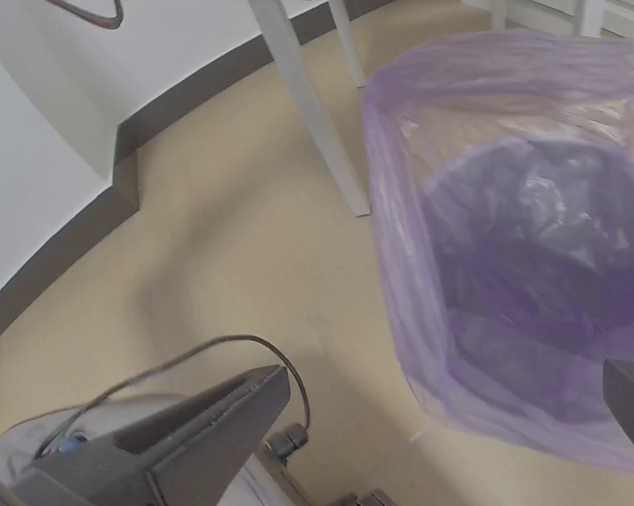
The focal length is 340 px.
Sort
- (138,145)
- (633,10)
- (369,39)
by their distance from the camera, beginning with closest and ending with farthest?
(633,10) → (369,39) → (138,145)

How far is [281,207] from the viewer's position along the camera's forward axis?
640mm

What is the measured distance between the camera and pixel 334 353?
18.45 inches

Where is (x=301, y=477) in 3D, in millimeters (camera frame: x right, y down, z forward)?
(-37, 283, 416)

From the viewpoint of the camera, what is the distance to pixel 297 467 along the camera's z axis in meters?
0.42

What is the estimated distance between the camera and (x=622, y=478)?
0.25 meters

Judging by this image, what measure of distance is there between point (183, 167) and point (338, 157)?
1.776 feet

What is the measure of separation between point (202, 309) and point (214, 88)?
675 millimetres

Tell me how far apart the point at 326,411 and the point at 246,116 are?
0.70 meters

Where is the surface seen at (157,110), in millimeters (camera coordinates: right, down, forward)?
(-480, -383, 948)

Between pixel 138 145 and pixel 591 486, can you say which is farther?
pixel 138 145

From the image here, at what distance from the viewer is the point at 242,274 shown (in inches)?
23.66

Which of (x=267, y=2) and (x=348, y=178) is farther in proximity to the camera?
(x=348, y=178)

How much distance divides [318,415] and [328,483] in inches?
3.36

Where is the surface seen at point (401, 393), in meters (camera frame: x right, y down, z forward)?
(0.095, 0.176, 0.408)

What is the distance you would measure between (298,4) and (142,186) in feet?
2.21

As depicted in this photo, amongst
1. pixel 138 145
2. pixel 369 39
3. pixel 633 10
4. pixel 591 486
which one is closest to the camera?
pixel 591 486

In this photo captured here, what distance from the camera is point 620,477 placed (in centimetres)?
24.9

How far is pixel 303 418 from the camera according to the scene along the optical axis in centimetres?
44.8

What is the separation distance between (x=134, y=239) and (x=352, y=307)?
1.845ft

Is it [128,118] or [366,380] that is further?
[128,118]

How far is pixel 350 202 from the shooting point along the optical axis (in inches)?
21.00

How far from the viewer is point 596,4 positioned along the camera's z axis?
20.7 centimetres
